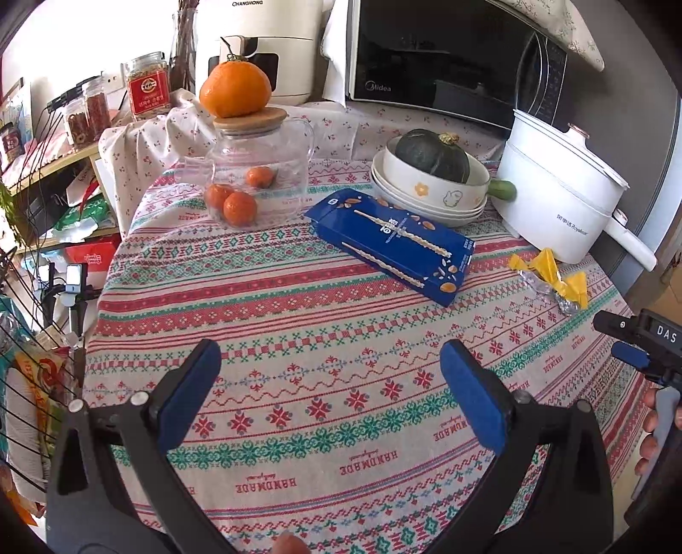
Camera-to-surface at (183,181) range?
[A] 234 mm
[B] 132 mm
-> A
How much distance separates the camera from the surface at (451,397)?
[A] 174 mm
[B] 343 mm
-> A
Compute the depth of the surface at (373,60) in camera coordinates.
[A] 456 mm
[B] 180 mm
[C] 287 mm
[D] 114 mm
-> C
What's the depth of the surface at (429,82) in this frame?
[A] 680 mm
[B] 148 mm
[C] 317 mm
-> C
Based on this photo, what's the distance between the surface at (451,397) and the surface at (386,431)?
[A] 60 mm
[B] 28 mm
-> A
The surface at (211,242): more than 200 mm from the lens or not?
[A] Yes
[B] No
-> A
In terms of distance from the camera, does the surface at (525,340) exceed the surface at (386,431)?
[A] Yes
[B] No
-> A
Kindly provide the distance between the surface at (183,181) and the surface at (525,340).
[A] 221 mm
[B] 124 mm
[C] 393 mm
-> C
